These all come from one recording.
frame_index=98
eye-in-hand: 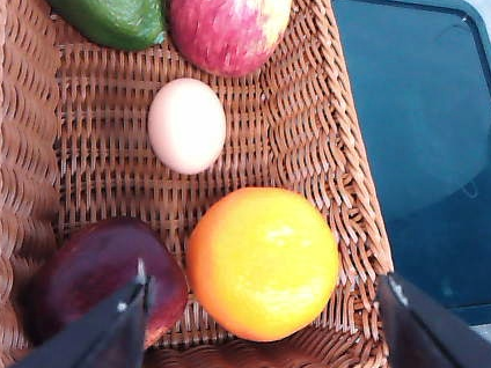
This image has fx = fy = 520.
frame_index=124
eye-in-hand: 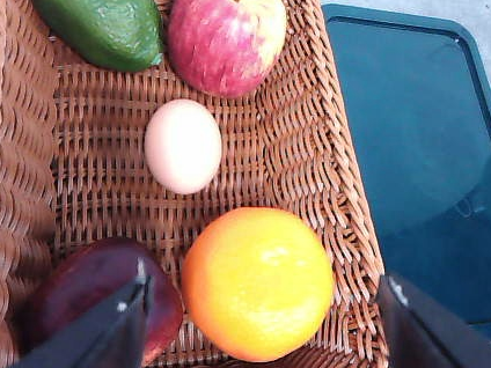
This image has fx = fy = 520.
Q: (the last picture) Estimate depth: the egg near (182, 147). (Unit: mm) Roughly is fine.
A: Approx. 286 mm
